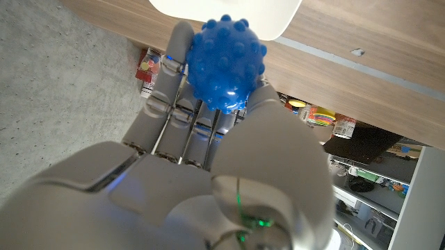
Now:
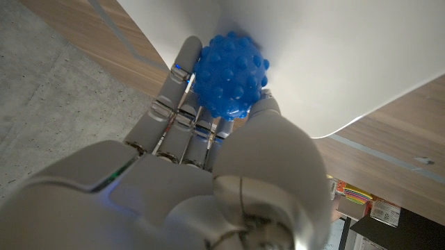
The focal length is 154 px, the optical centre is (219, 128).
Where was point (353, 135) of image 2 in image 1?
[307, 37]
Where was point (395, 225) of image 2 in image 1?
[350, 136]
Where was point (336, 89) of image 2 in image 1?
out of view
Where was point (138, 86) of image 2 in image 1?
[106, 23]
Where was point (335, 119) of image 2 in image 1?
[284, 9]
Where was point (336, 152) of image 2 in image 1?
[299, 65]
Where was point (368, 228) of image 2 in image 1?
[331, 146]
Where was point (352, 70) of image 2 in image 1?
out of view
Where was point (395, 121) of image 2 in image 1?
[332, 9]
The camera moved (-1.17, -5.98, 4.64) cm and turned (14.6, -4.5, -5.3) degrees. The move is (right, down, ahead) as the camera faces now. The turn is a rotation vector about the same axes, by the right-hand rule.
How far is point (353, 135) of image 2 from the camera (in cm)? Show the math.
In image 1: (307, 37)
Lens distortion: small, but non-square pixels can throw off triangulation
Depth by eye ≈ 19.6 cm
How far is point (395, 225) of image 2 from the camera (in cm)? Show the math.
In image 1: (350, 136)
Lens distortion: small, but non-square pixels can throw off triangulation
Depth by eye ≈ 50.9 cm
